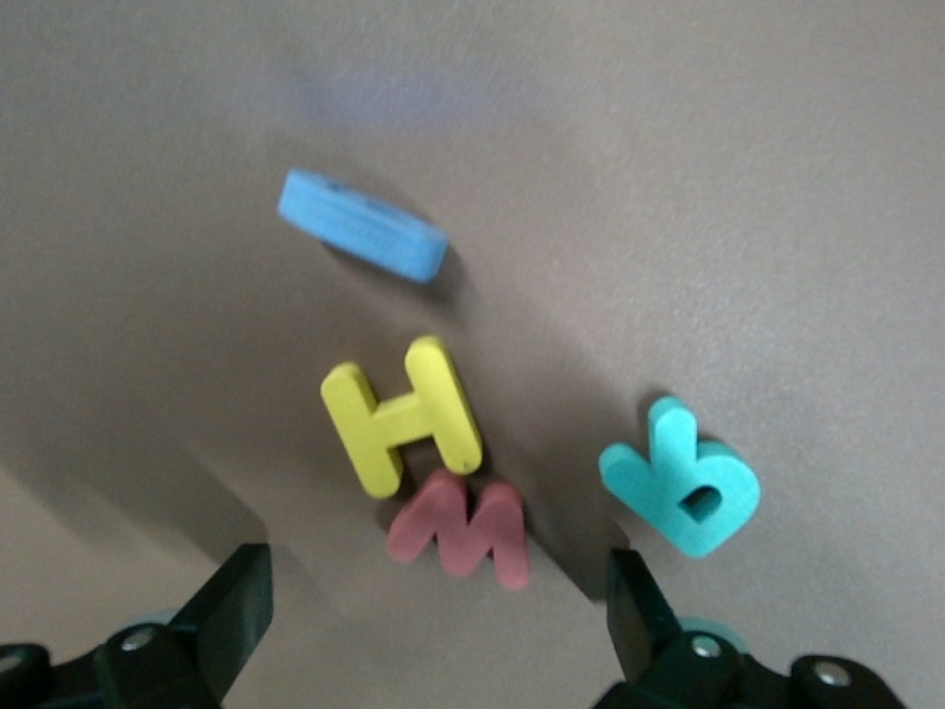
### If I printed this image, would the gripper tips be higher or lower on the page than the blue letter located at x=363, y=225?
lower

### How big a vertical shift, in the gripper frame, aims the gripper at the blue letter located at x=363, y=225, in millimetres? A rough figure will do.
91 millimetres up

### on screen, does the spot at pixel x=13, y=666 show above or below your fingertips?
below

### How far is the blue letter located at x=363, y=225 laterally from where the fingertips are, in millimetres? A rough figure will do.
9 millimetres to the left

